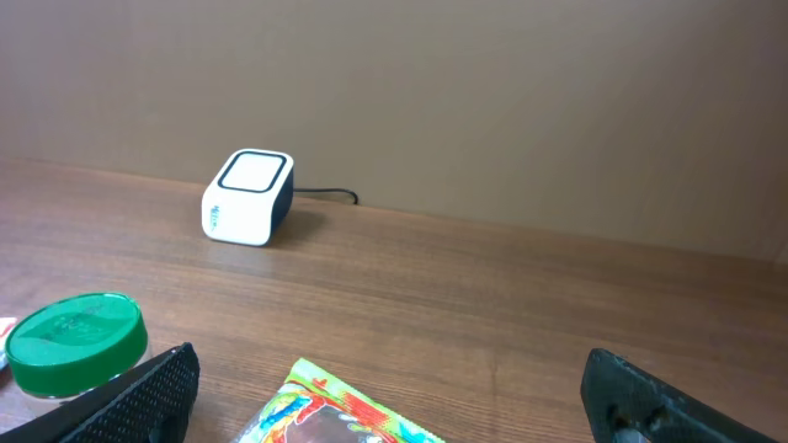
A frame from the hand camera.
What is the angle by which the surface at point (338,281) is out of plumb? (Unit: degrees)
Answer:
~90 degrees
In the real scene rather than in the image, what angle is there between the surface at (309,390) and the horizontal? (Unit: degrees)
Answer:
~26 degrees
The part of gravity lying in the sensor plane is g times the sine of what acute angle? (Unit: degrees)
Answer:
~65 degrees
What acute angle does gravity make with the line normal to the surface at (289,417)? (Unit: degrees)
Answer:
~20 degrees
